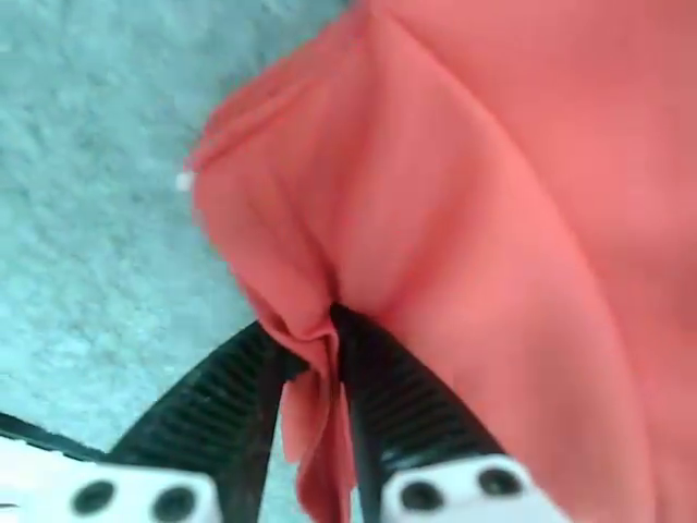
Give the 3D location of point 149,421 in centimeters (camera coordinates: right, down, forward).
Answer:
(-3.4, 3.0, 8.9)

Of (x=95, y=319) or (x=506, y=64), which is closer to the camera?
(x=506, y=64)

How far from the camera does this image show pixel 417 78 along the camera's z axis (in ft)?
0.28

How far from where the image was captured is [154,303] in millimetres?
131

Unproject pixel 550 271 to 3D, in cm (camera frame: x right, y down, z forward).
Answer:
(4.4, 0.4, 10.5)

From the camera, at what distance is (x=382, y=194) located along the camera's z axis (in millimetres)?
99

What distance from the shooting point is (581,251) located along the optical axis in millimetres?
102

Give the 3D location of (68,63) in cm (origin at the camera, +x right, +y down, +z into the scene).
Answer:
(-5.2, -3.6, 9.4)

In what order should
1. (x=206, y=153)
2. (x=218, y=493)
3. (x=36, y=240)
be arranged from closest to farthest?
(x=218, y=493) < (x=206, y=153) < (x=36, y=240)

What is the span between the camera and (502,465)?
0.257ft

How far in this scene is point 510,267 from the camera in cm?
10.5

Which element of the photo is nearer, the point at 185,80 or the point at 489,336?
the point at 185,80

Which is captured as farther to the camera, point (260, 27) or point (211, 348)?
point (211, 348)

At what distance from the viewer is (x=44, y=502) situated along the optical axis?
0.07 meters

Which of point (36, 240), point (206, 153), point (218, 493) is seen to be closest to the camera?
point (218, 493)

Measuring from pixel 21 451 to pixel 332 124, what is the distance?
0.613 ft

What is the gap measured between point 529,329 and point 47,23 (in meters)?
0.12

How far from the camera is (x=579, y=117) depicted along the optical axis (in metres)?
0.09

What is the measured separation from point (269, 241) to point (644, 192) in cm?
7.5

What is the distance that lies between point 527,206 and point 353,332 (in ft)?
0.15

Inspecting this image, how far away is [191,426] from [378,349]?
42 mm

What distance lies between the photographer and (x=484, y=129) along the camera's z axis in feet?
0.29
